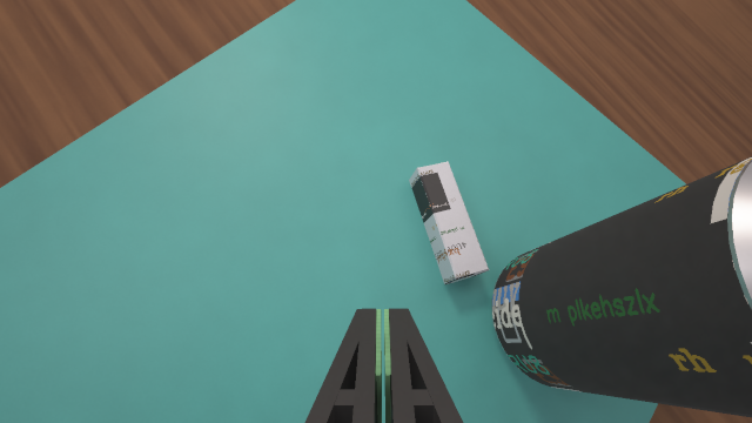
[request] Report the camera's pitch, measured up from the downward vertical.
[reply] 22°.
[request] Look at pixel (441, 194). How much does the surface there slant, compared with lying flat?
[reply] 0°.
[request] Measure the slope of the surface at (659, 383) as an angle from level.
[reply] 90°.
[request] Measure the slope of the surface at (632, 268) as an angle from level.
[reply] 90°.
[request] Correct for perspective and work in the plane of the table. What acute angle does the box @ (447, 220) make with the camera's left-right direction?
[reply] 73°.
